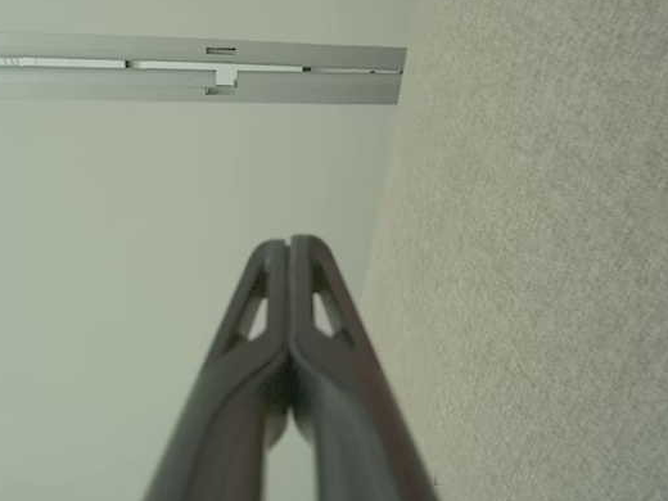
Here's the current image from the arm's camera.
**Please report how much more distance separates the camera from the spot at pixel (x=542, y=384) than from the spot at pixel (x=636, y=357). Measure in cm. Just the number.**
5.1

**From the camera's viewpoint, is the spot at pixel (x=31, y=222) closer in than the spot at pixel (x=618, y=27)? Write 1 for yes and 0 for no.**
0

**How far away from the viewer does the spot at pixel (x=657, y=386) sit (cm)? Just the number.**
19.9

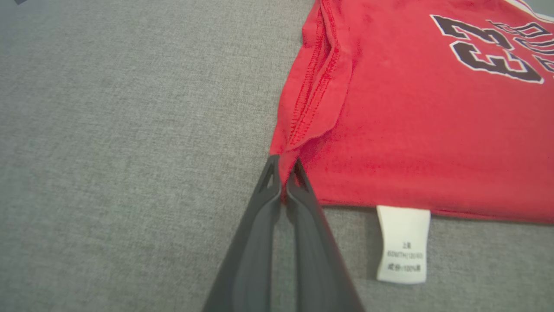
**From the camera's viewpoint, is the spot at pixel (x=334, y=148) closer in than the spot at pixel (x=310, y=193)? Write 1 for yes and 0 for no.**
0

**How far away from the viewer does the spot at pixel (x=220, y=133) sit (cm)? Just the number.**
12.0

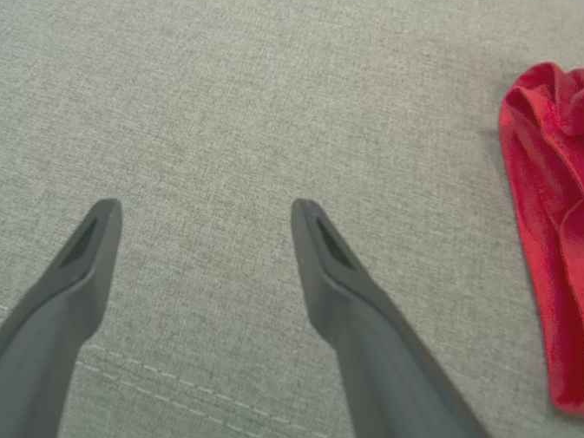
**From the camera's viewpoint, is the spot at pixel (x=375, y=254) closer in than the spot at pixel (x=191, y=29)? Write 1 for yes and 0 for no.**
1

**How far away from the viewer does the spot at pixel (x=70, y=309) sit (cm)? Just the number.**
7.2

